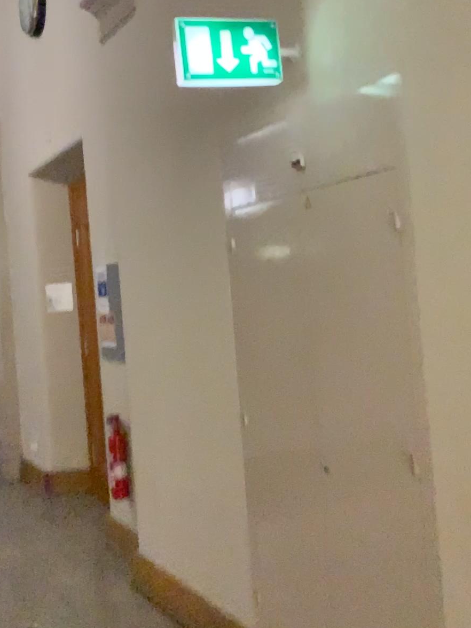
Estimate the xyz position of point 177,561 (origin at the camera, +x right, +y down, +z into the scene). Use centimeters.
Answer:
(-28, 121, 420)

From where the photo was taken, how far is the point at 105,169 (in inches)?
191

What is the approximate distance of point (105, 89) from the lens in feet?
15.4

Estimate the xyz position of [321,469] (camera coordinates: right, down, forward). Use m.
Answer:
(0.29, 0.53, 2.92)

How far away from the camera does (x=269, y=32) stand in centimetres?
284

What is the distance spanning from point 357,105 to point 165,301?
1723 millimetres

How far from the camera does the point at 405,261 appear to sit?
243 cm

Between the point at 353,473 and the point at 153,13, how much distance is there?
7.93 ft

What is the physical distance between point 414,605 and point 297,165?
1459 mm

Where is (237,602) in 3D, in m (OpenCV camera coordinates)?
(0.01, 1.21, 3.62)

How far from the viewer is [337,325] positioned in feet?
9.06

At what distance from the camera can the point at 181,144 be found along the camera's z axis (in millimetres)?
3803

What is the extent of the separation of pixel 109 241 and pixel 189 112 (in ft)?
4.62

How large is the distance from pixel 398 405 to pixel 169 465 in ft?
6.15

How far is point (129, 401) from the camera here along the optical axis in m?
4.66

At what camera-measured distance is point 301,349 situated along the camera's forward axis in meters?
2.98

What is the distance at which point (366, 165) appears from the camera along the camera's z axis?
2.56 meters
